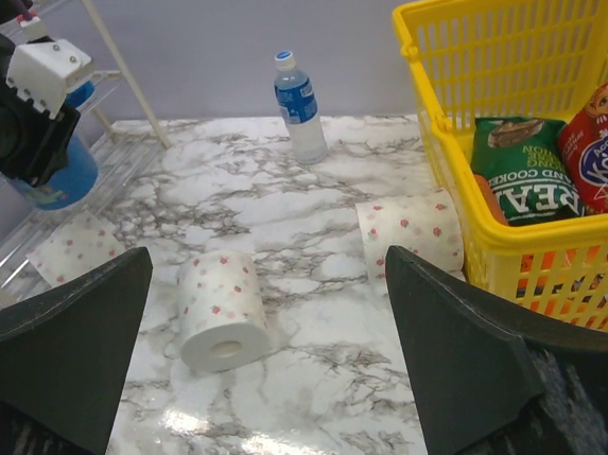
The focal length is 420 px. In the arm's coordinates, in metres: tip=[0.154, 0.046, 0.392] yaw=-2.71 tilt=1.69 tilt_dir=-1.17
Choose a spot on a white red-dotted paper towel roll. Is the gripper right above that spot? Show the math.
White red-dotted paper towel roll: pixel (221, 312)
Where the gripper would land: below the picture
Gap right in the picture ≈ -0.139 m
Gap up in the picture ≈ 0.170 m
Picture right, in the arm's axes = (cos(yaw), sin(yaw)) = (cos(-2.71), sin(-2.71)) = (-0.908, -0.418)
Picture up, in the arm's axes = (-sin(yaw), cos(yaw)) = (0.418, -0.908)
Move = gap right · picture right + gap up · picture up = -0.139 · (-0.908, -0.418) + 0.170 · (0.418, -0.908) = (0.197, -0.096) m
Goal = tip + move = (0.154, 0.046) + (0.197, -0.096) = (0.351, -0.050) m
Length of the move = √(0.197² + (-0.096)²) = 0.219 m
Lined up (within 0.02 m)? 0.219 ≥ 0.02, so no
